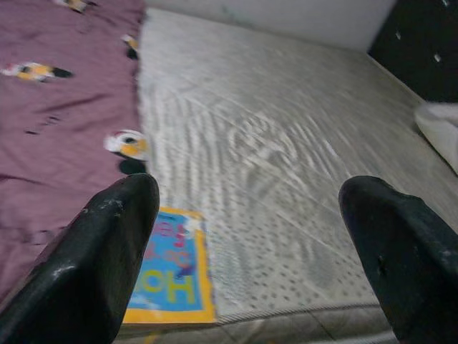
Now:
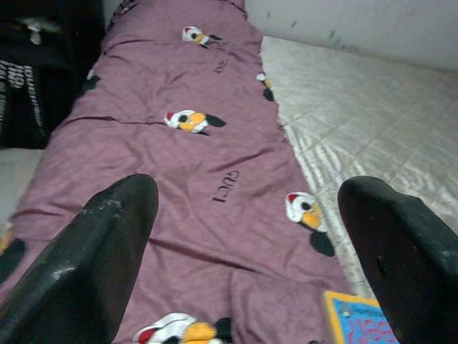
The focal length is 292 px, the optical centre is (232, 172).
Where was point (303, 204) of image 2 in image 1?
[128, 139]
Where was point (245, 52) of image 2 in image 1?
[121, 19]
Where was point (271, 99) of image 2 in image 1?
[133, 58]
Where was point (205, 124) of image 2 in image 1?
[49, 75]
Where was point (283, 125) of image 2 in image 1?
[143, 81]
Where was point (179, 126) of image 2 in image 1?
[18, 75]
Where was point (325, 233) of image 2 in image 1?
[143, 161]
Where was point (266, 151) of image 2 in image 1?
[103, 96]
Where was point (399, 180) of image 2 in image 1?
[244, 125]
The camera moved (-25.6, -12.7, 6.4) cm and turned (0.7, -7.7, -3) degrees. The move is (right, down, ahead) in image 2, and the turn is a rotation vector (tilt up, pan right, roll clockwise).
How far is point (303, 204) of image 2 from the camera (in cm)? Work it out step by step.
Match in image 1: (128, 139)
Lens distortion: small
Without the rotation = (128, 139) rotated by (-0.7, 7.7, 3) degrees = (172, 140)
Parallax in x = 172 − 303 = -131 px
Pixels from centre = 172 − 232 = -60 px
Depth = (focal length × move right − pixels from centre × move ahead) / parallax = (292 × (-25.6) − (-60) × 6.4) / (-131) = (-7475.2 − (-384)) / (-131) = -7091.2 / (-131) = 54.1 cm
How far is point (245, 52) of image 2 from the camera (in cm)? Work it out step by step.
Match in image 1: (121, 19)
Lens distortion: small
Without the rotation = (121, 19) rotated by (-0.7, 7.7, 3) degrees = (172, 25)
Parallax in x = 172 − 245 = -73 px
Pixels from centre = 172 − 232 = -60 px
Depth = (focal length × move right − pixels from centre × move ahead) / parallax = (292 × (-25.6) − (-60) × 6.4) / (-73) = (-7475.2 − (-384)) / (-73) = -7091.2 / (-73) = 97.1 cm
